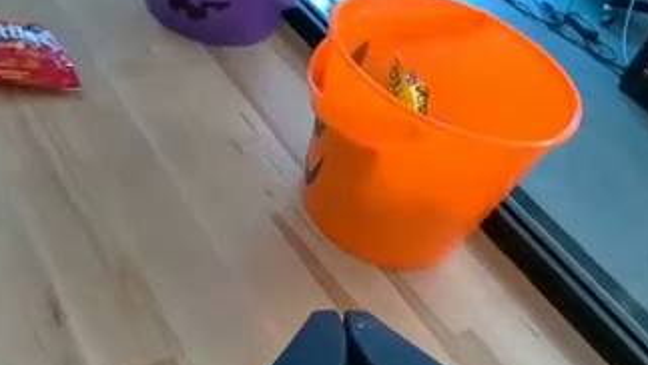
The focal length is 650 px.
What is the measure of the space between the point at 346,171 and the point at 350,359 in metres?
0.274

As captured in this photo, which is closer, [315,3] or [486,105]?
[486,105]

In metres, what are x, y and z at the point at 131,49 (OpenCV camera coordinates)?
(-0.142, -0.098, 0.479)

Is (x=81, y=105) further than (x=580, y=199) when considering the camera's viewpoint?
No

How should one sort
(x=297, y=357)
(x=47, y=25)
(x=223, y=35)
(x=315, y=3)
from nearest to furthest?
(x=297, y=357)
(x=47, y=25)
(x=223, y=35)
(x=315, y=3)

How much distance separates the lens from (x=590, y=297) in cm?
40.6

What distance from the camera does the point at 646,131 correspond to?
2653 mm

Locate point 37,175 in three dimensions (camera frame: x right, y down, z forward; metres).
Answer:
(-0.163, -0.004, 0.362)

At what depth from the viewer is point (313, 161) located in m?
0.392

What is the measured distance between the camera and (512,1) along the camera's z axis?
317.7 cm

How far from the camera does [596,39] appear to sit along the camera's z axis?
10.335 ft

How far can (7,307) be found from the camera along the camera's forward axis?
295mm

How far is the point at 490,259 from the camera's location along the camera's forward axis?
42.9 centimetres

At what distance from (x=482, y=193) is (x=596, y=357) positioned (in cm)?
13.5

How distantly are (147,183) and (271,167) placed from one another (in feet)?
0.279

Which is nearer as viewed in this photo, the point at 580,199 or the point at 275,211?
the point at 275,211

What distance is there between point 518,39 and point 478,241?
13.1 cm

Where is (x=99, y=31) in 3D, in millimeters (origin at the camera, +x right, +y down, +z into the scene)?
(-168, -112, 484)

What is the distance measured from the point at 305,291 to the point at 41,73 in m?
0.222

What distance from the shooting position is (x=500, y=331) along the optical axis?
38.5 centimetres

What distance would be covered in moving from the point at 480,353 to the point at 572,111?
0.143m

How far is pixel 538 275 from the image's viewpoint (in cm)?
42.2

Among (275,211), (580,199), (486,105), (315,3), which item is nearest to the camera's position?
(275,211)
